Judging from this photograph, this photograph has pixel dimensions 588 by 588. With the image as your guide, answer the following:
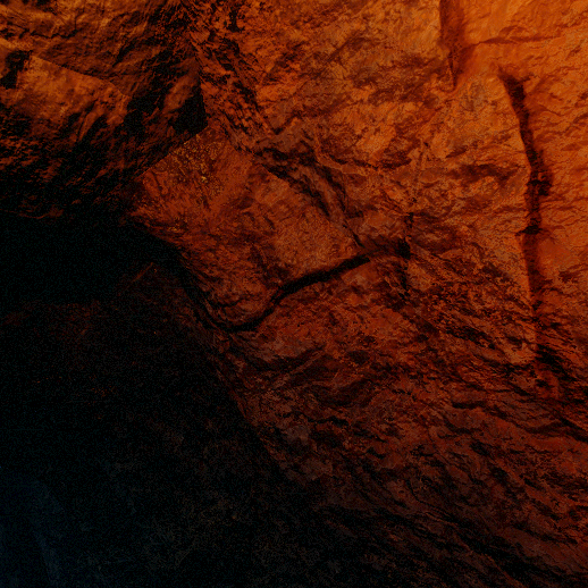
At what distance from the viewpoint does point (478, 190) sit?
1453mm

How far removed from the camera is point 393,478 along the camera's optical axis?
200 cm

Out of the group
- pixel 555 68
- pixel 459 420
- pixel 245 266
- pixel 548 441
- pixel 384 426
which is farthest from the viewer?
pixel 245 266

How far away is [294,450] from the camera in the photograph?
2352 millimetres

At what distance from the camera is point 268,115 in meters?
1.90

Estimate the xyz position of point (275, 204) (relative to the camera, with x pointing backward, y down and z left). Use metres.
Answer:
(-2.13, -0.53, 0.12)

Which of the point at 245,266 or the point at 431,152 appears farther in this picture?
the point at 245,266

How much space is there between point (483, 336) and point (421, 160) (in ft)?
2.50

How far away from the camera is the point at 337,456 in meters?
2.18

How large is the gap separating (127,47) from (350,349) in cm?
180

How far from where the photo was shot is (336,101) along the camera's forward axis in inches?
67.4

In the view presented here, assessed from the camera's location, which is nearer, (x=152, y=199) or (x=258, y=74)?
(x=258, y=74)

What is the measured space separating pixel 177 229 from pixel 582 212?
73.4 inches

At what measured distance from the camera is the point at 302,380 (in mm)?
2170

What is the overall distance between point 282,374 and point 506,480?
1178mm

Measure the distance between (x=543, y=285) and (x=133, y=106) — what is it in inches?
77.9

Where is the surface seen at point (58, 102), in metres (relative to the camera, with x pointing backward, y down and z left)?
(-1.54, -0.87, 1.07)

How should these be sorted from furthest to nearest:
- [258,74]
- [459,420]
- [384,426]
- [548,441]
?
[384,426]
[258,74]
[459,420]
[548,441]

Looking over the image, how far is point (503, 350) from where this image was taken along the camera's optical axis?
1.50 metres

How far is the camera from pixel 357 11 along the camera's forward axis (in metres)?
1.52

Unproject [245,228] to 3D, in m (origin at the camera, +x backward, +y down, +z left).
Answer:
(-2.20, -0.40, 0.30)

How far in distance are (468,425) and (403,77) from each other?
4.91ft

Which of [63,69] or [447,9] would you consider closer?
[447,9]
